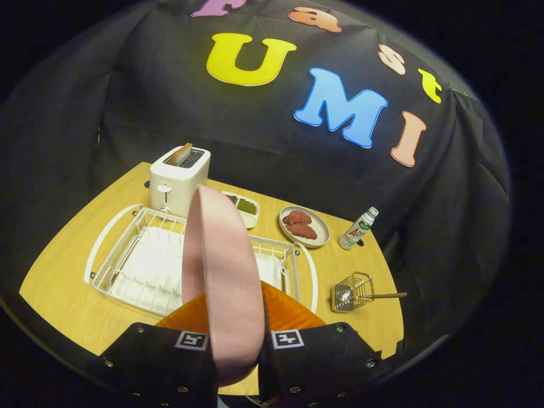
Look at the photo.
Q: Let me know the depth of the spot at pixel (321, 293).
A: Maybe 43.1 cm.
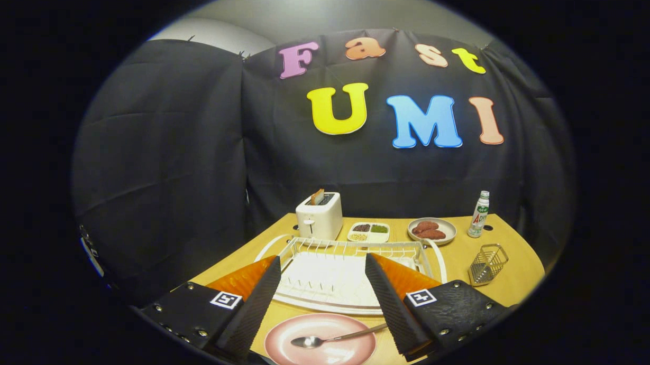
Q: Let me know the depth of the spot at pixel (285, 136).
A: Maybe 94.0 cm.
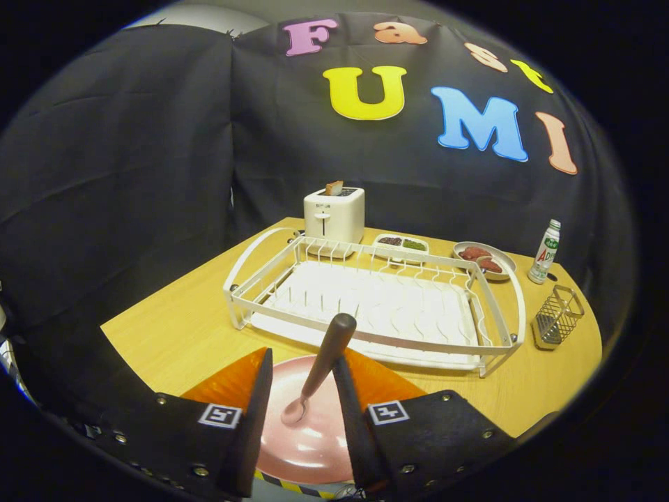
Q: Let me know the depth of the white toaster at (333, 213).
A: Maybe 51.4 cm.
